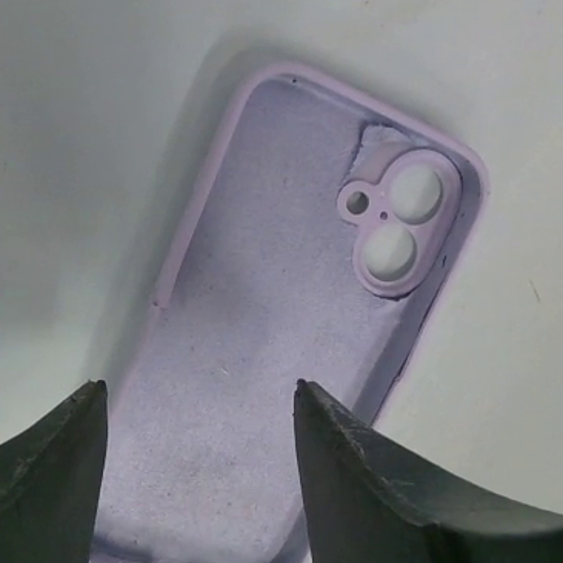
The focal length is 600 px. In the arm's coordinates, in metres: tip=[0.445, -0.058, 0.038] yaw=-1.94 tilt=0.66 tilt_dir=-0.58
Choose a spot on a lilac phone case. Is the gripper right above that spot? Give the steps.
Lilac phone case: at (265, 305)
Going straight down, the gripper lands at: (186, 359)
Gap right in the image ≈ 0.023 m
Gap up in the image ≈ 0.015 m
Image right, in the arm's axes = (cos(yaw), sin(yaw)) = (cos(-1.94), sin(-1.94)) = (-0.361, -0.933)
Image up, in the arm's axes = (-sin(yaw), cos(yaw)) = (0.933, -0.361)
Move = gap right × image right + gap up × image up = 0.023 × (-0.361, -0.933) + 0.015 × (0.933, -0.361) = (0.006, -0.027) m
Goal = tip + move = (0.445, -0.058) + (0.006, -0.027) = (0.451, -0.085) m
Length of the move = √(0.006² + (-0.027)²) = 0.028 m
Lined up (within 0.02 m)? 0.028 ≥ 0.02, so no
